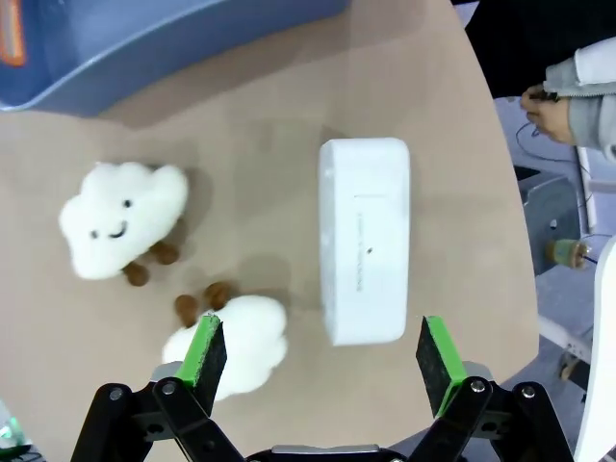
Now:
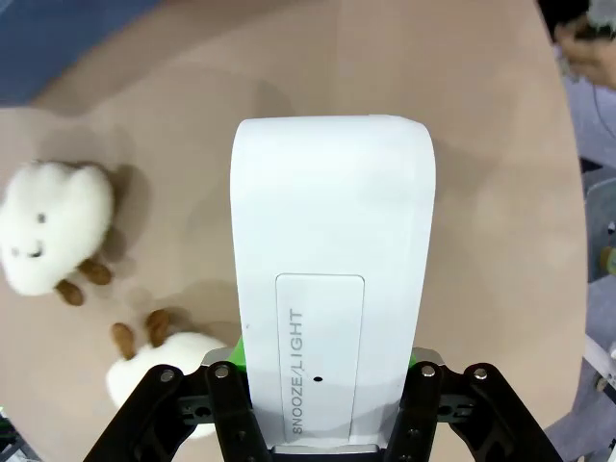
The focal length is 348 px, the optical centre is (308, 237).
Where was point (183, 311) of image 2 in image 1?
[234, 283]
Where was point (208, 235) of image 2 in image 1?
[257, 219]
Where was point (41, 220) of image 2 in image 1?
[127, 205]
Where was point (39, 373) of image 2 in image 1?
[74, 370]
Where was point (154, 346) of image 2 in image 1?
[215, 309]
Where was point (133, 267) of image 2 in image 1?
[193, 248]
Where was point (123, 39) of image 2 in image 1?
[187, 70]
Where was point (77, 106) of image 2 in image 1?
[144, 119]
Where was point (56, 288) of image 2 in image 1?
[122, 270]
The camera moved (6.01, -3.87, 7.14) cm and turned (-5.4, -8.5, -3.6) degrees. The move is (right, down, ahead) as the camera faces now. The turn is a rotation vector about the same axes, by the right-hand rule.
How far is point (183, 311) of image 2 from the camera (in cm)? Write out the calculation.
Match in image 1: (234, 283)
Lens distortion: too large to triangulate
Estimated depth ≈ 20.9 cm
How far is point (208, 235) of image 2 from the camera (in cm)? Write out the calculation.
Match in image 1: (257, 219)
Lens distortion: small
Without the rotation = (257, 219) rotated by (5.4, 8.5, 3.6) degrees = (311, 185)
Parallax in x = 311 - 208 = 103 px
Pixels from centre = 311 - 308 = 3 px
Depth = (focal length * move right - pixels from centre * move ahead) / parallax = (348 * 6.01 - 3 * 7.14) / 103 = (2091.48 - 21.42) / 103 = 2070.06 / 103 = 20.1 cm
